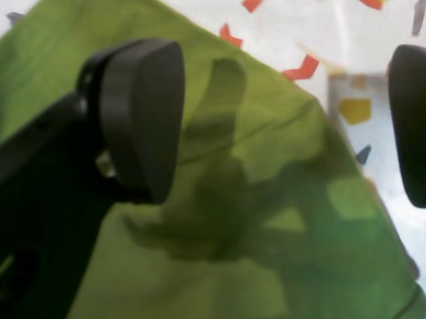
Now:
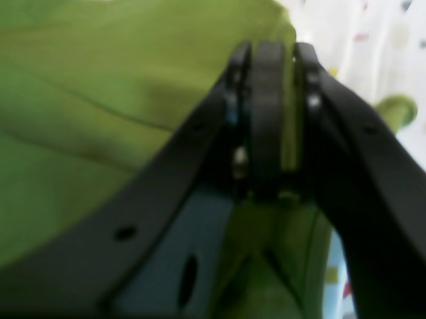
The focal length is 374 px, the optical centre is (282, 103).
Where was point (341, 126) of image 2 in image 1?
on the gripper
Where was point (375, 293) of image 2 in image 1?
on the gripper
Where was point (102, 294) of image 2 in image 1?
on the gripper
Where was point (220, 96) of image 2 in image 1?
on the gripper
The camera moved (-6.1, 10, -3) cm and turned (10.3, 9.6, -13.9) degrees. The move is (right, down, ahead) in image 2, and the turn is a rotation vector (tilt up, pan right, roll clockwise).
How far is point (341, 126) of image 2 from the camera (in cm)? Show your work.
Same point in image 1: it moves with the camera, so can't triangulate
Estimated depth ≈ 8.6 cm
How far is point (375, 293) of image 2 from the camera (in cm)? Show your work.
Same point in image 1: it moves with the camera, so can't triangulate
Estimated depth ≈ 7.3 cm
